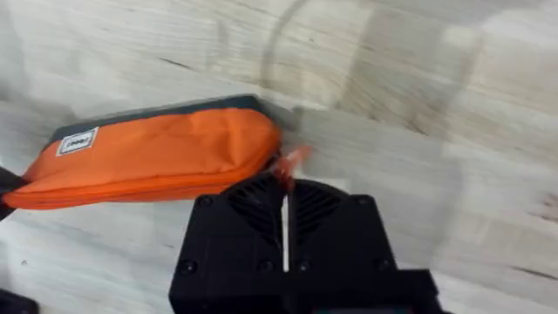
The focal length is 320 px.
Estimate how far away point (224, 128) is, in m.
0.258
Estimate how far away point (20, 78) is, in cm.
32.2
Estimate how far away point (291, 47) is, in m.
0.274
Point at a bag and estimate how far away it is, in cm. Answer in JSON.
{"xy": [167, 153], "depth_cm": 24.7}
